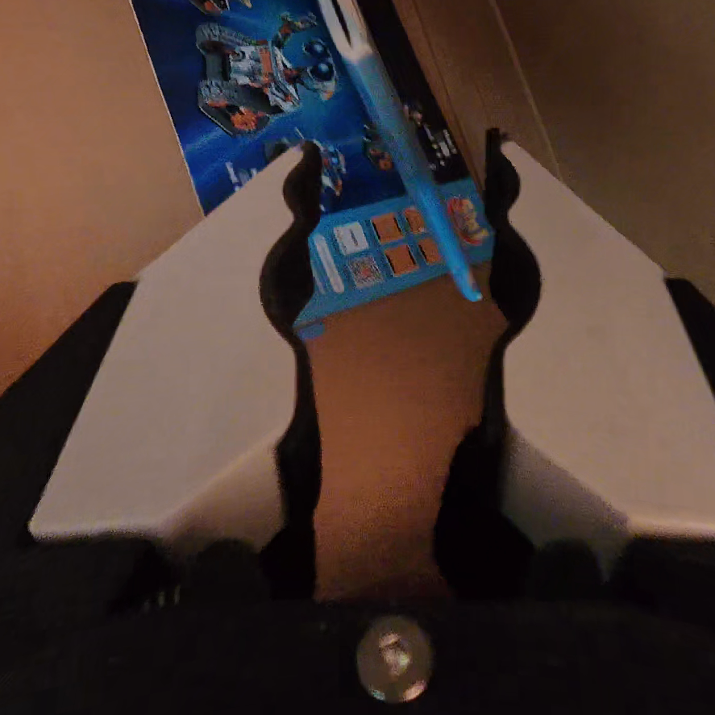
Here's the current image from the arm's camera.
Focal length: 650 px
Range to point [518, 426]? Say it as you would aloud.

Seven centimetres

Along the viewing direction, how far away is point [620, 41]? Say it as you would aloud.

Eighteen centimetres

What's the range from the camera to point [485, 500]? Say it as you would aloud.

Twenty-eight centimetres

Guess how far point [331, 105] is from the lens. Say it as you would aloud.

Twenty-eight centimetres

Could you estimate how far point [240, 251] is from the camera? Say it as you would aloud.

Ten centimetres

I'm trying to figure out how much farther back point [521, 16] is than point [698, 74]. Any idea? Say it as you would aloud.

Seven centimetres

